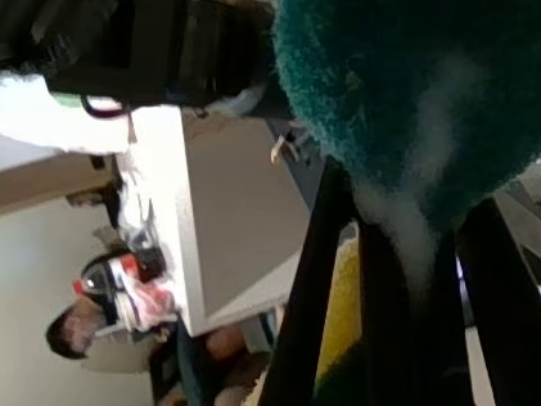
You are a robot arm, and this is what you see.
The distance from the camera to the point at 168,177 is one hundred seventy centimetres.
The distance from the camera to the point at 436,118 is nine centimetres.
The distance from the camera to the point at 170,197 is one hundred seventy-four centimetres.
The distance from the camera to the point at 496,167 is nine centimetres.
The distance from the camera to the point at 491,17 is nine centimetres.
